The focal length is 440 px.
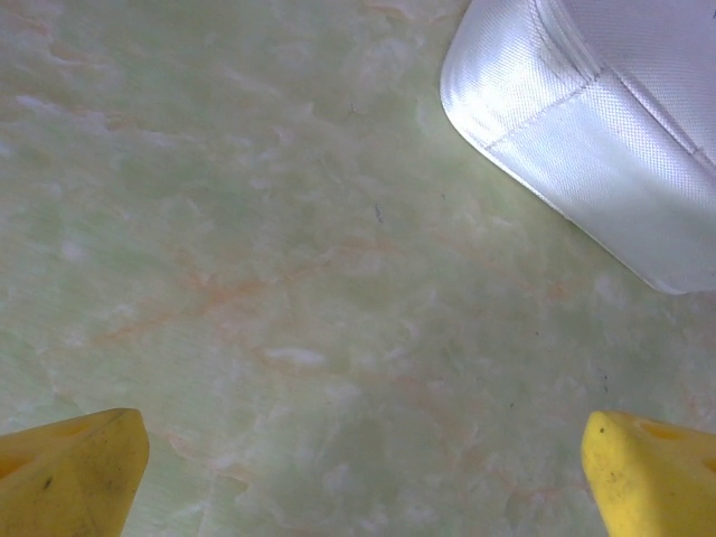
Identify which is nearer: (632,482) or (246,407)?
(632,482)

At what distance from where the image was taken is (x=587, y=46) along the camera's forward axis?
0.635ft

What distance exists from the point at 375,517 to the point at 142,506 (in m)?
0.11

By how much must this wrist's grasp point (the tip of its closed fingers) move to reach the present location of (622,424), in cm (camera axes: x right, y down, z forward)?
(4.9, 0.0, -1.3)

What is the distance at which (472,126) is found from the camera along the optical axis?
263 mm

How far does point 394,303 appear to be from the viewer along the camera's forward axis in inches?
9.42

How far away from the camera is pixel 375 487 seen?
0.721 ft

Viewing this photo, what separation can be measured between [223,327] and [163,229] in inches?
2.06

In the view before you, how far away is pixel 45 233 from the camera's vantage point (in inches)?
7.22

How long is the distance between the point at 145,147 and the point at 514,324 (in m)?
0.22

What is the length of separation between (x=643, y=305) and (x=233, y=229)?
0.29 m

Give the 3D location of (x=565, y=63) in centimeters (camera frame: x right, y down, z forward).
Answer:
(9.6, -9.5, 20.1)

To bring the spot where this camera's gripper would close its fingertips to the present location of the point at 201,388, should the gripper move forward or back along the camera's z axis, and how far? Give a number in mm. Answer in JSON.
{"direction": "forward", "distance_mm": 102}

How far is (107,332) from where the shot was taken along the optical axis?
0.19m

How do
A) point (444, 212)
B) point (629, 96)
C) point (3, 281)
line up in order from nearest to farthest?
1. point (3, 281)
2. point (629, 96)
3. point (444, 212)

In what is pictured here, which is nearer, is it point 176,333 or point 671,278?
point 176,333

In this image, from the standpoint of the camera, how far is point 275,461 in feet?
0.67

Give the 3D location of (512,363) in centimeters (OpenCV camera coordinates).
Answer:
(9.3, 5.7, 26.3)

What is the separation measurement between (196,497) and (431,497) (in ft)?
0.39

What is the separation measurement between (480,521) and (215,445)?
150 mm

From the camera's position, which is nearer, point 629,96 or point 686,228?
point 629,96

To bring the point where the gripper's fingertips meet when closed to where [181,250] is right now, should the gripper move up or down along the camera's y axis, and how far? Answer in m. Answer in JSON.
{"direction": "up", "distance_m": 0.038}

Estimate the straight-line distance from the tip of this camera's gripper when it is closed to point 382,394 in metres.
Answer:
0.14

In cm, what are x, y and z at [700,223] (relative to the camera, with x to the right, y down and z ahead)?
(18.9, -2.5, 24.0)

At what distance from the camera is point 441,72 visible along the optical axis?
0.28 m

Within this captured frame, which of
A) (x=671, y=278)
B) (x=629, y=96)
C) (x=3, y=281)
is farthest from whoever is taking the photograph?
(x=671, y=278)

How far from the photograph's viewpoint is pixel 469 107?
0.26 metres
